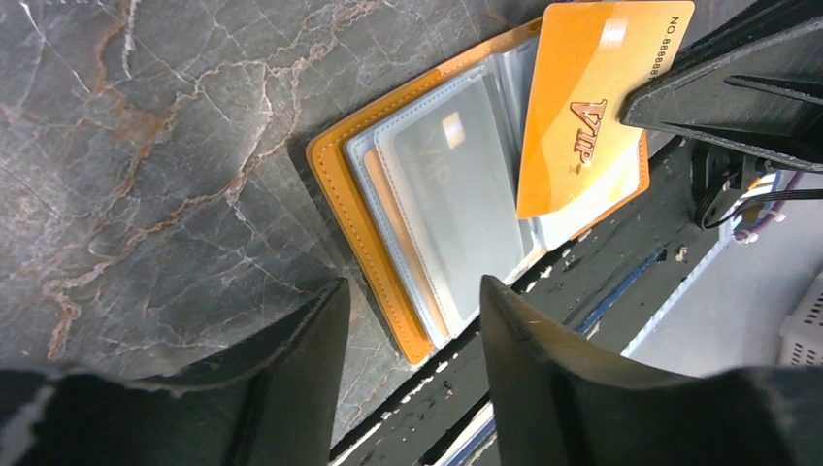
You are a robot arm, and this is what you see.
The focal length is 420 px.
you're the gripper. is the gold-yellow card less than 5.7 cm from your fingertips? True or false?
False.

